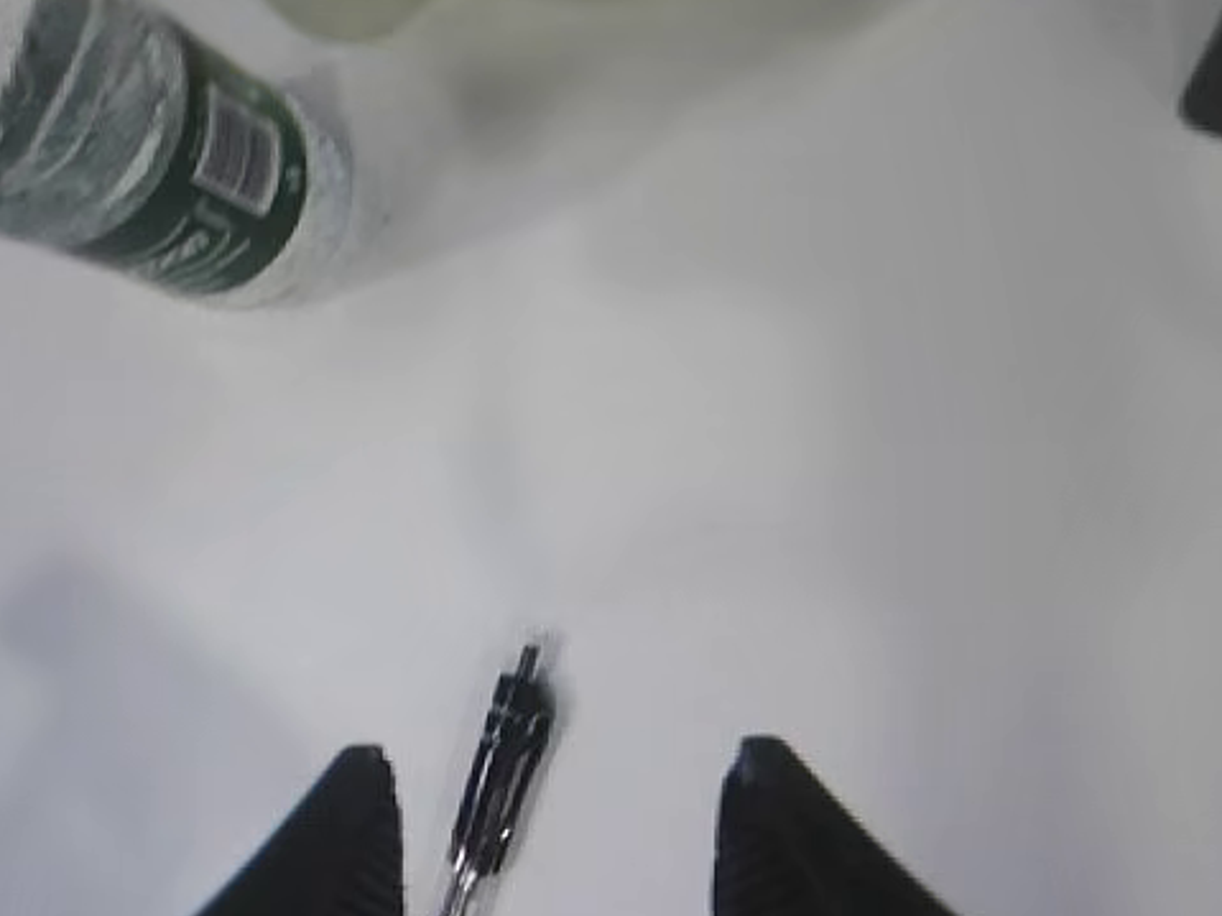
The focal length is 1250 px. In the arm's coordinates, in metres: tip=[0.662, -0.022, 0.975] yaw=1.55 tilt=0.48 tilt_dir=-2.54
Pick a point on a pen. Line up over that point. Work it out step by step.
Pen: pixel (514, 741)
Where the gripper would land: (759, 593)
Error right in the picture ≈ -0.059 m
Error up in the picture ≈ -0.037 m
Picture right, in the arm's axes = (cos(yaw), sin(yaw)) = (cos(1.55), sin(1.55)) = (0.021, 1.000)
Picture up, in the arm's axes = (-sin(yaw), cos(yaw)) = (-1.000, 0.021)
Move = error right · picture right + error up · picture up = -0.059 · (0.021, 1.000) + (-0.037) · (-1.000, 0.021) = (0.036, -0.060) m
Goal = tip + move = (0.662, -0.022) + (0.036, -0.060) = (0.698, -0.082) m
Length of the move = √(0.036² + (-0.060)²) = 0.070 m
Lined up already (within 0.02 m)? 0.070 ≥ 0.02, so no
